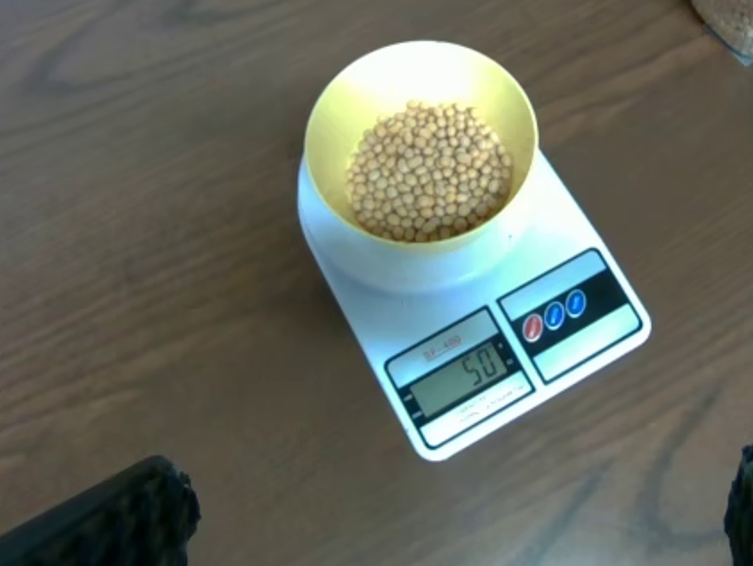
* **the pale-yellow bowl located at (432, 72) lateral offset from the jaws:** 17 mm to the left.
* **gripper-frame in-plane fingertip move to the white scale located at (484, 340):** 12 mm to the right; 98 mm down.
